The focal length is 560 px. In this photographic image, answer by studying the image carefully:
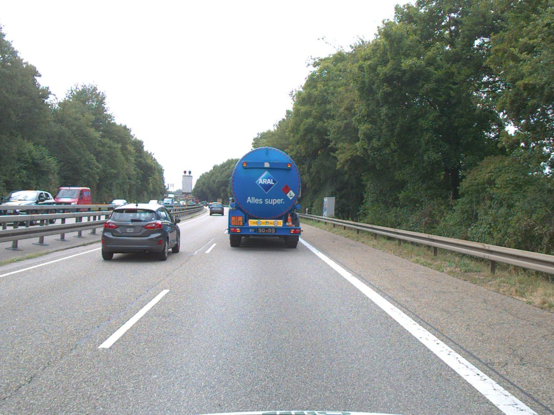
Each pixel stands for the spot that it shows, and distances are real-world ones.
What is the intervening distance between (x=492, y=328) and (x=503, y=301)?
2.34 m

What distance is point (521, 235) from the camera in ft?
56.7

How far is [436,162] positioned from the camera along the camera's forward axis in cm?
2469

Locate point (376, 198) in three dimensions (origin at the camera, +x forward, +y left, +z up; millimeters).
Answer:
(37555, -6672, 597)

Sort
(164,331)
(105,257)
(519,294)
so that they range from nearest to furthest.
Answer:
(164,331) → (519,294) → (105,257)

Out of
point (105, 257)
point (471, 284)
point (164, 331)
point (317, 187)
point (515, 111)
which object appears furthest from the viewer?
point (317, 187)

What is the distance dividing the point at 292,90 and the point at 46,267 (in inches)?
2033

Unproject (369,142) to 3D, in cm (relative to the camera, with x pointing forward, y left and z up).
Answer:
(2664, -444, 296)

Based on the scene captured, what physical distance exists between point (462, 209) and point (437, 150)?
272 cm

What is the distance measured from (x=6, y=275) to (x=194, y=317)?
6.03 meters

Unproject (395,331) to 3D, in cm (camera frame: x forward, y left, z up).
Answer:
(683, -144, -145)

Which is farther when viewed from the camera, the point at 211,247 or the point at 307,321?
the point at 211,247

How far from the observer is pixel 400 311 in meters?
8.22

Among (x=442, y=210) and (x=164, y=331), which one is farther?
(x=442, y=210)

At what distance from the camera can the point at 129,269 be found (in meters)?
12.9

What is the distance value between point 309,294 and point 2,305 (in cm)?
480

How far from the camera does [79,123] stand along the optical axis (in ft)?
247

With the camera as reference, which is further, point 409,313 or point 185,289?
point 185,289

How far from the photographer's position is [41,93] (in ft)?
190

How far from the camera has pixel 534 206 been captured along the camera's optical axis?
17.3 m

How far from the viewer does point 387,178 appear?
34005 mm

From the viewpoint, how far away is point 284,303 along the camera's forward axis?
8.67m

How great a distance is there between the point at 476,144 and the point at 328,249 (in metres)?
9.32
